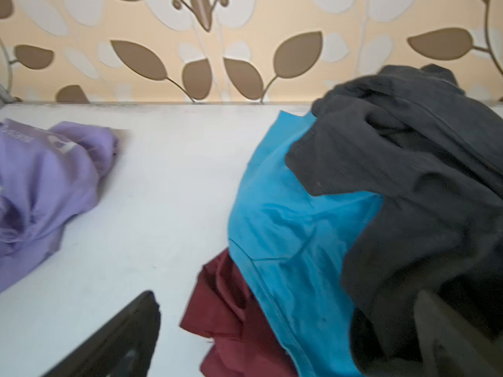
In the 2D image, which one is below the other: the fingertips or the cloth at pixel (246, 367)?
the cloth at pixel (246, 367)
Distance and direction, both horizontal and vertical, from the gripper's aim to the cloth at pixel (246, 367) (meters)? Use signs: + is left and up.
[0.033, -0.165]
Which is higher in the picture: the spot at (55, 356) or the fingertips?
the fingertips
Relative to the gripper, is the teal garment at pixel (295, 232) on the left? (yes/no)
no
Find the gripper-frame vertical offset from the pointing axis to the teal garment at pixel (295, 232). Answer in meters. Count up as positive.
-0.104
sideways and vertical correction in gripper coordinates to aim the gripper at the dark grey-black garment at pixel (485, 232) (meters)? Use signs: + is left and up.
[-0.129, -0.028]
